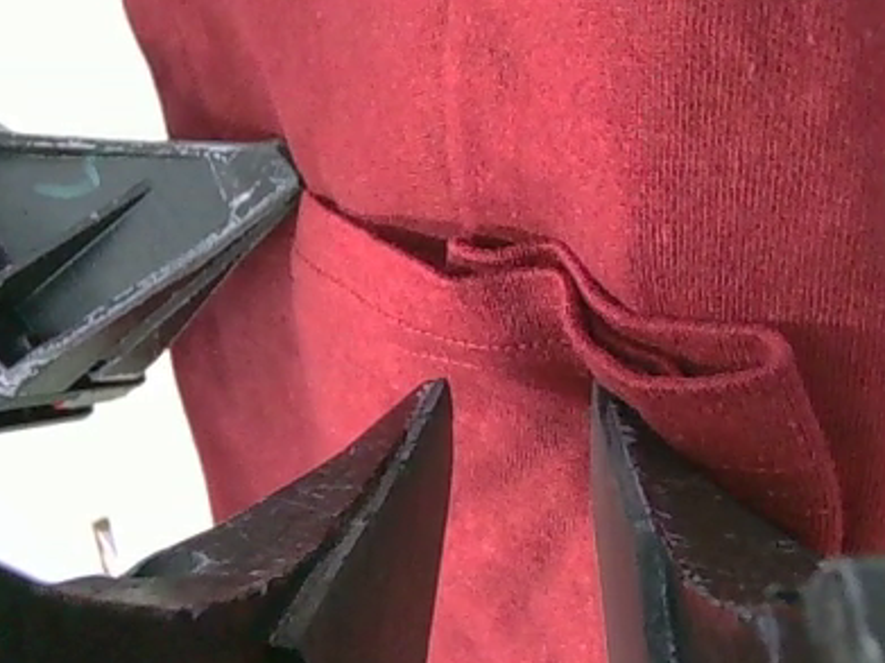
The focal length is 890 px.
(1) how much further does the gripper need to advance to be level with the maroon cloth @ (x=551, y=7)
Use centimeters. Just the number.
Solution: 3
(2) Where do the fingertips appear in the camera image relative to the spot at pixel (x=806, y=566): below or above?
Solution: above
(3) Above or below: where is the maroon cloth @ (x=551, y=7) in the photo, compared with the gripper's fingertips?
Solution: above
